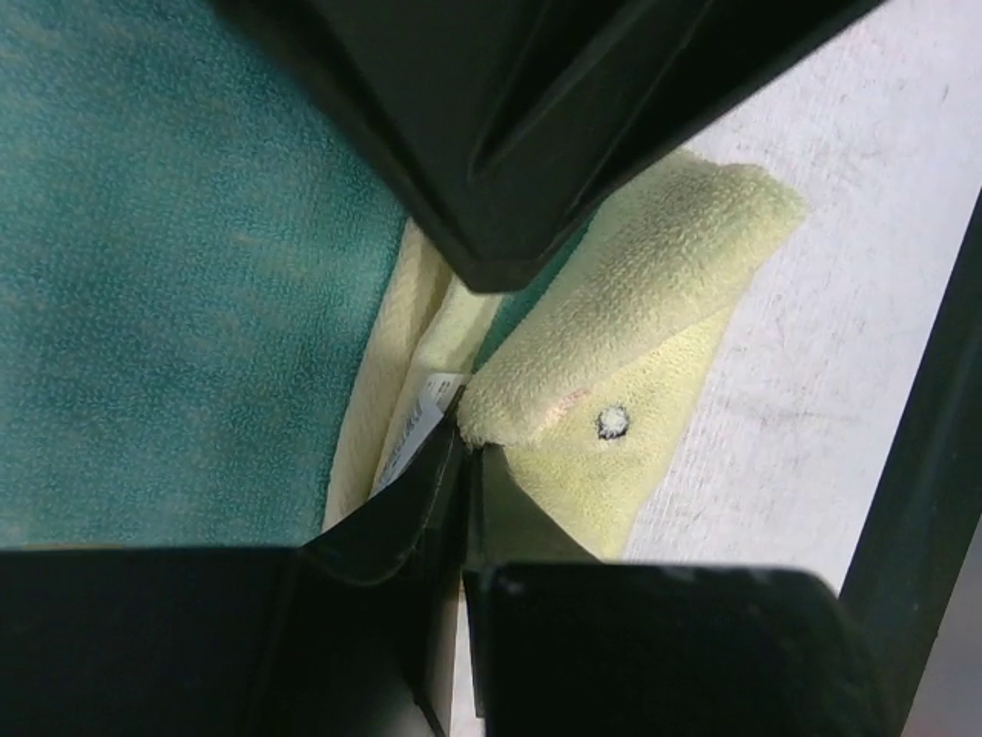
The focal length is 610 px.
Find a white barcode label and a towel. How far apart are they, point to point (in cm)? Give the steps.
White barcode label: at (438, 392), depth ≈ 13.3 cm
Towel: at (588, 392), depth ≈ 13.9 cm
Difference in the image plane ≈ 3.4 cm
Depth difference = 13.9 - 13.3 = 0.6 cm
Distance = √(difference in the image plane² + depth difference²) = √(3.4² + 0.6²) = 3.5 cm
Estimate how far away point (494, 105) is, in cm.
7.2
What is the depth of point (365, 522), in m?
0.087
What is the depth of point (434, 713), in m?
0.079
